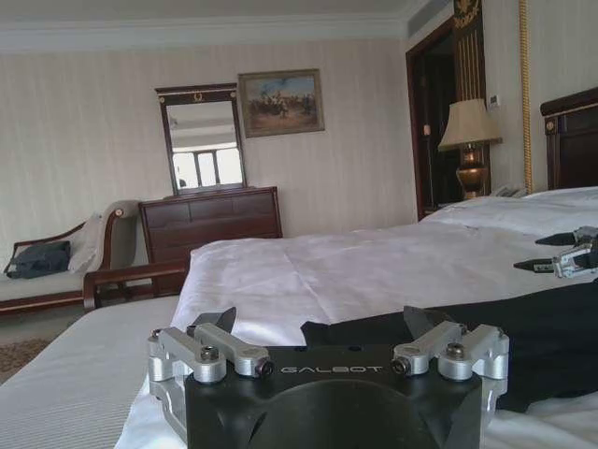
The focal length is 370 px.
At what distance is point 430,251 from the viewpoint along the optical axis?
1.09 meters

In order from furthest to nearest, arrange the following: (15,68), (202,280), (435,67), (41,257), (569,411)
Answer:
(435,67) → (15,68) → (41,257) → (202,280) → (569,411)

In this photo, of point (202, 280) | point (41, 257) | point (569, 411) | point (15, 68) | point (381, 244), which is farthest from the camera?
point (15, 68)

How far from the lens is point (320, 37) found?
3.67 metres

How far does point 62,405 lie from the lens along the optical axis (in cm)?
80.4

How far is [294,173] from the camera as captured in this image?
12.290 ft

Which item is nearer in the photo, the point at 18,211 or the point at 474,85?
the point at 474,85

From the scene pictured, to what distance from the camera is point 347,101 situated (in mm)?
3780

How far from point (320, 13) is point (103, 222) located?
2751mm

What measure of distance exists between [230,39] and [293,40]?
0.62 metres

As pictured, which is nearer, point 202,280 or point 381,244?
point 202,280

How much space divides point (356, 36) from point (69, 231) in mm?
3356

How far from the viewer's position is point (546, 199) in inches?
60.12

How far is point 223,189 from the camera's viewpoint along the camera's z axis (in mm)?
3477

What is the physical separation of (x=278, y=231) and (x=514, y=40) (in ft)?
7.30

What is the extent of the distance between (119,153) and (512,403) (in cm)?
368.4

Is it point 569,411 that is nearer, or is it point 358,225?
point 569,411

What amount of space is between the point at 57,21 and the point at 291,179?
2430 millimetres

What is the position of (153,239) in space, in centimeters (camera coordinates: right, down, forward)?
(-122.8, 8.8, 306.4)

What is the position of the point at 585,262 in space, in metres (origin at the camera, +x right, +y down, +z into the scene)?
(0.425, 0.049, 0.547)

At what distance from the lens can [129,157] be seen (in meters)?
3.43

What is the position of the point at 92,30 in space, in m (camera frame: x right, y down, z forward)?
(-1.863, -1.772, 3.253)

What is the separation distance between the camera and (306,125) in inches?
146.27
